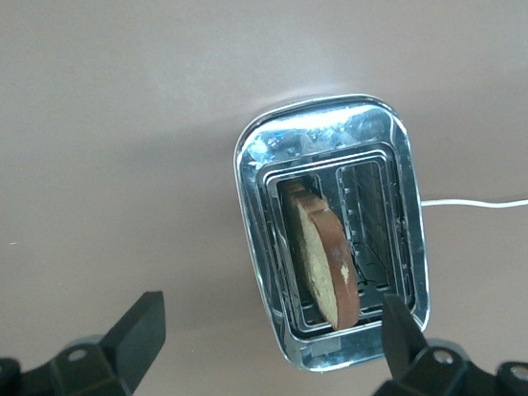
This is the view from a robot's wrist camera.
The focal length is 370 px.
<question>Say whether the arm needs to shift left or right to align with the toaster located at <256, 214>. Answer in JSON.</question>
<answer>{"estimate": "left"}</answer>
<question>How far does the TCP still need to travel forward to reach the level of the toaster located at <256, 214> in centimeters? Answer in JSON.</question>
<answer>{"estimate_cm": 15.3}</answer>
